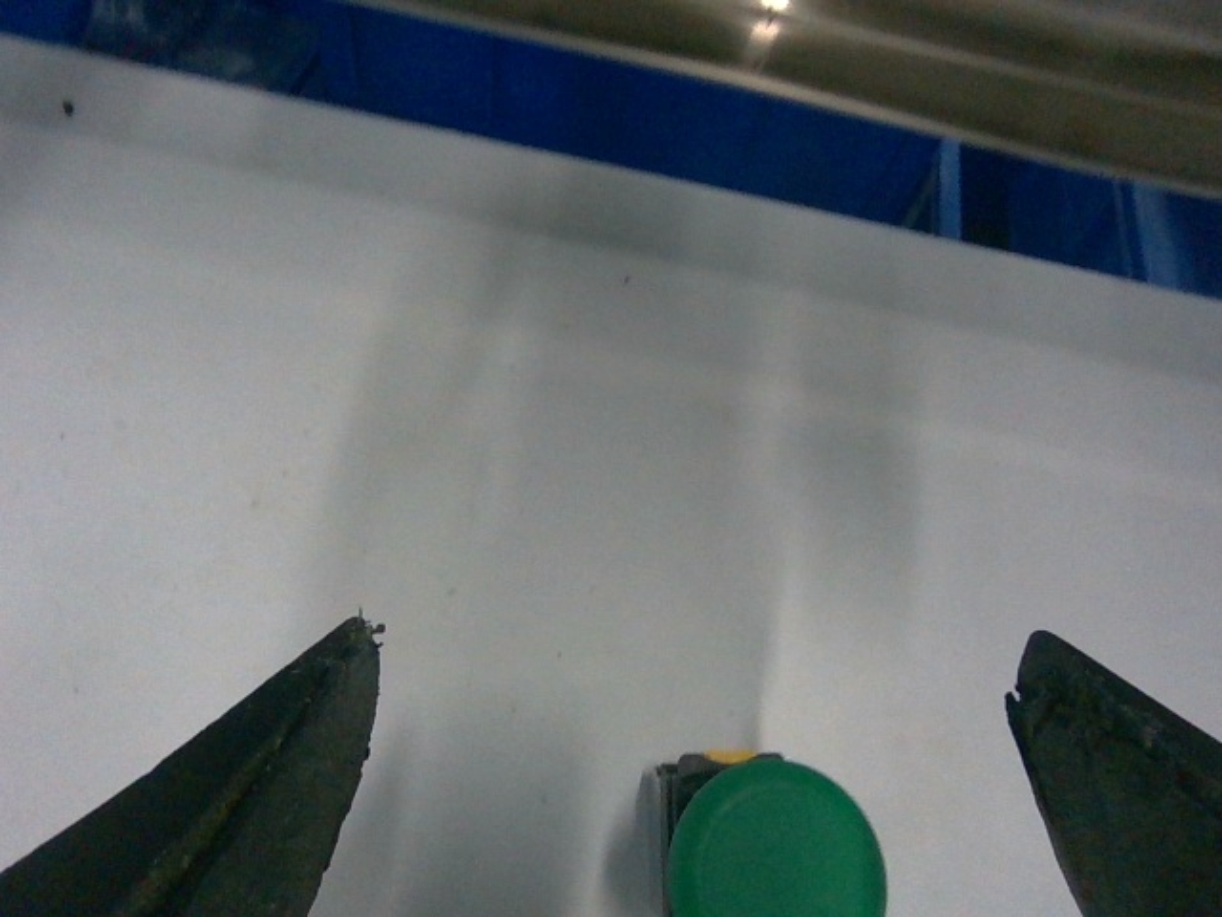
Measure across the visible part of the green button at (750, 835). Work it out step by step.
Actual size ≈ 3.1 cm
Endpoints: (673, 835), (875, 835)
Apparent size = 875 − 673 = 202 px
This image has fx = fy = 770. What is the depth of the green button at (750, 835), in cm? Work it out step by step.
Distance from the camera = focal length × actual size ÷ apparent size = 770 × 3.1 ÷ 202 = 11.8 cm
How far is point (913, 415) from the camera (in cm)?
26.8
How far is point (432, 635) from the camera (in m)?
0.216
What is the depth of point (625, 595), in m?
0.226
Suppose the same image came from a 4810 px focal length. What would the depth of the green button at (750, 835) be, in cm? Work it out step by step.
Distance from the camera = focal length × actual size ÷ apparent size = 4810 × 3.1 ÷ 202 = 73.8 cm
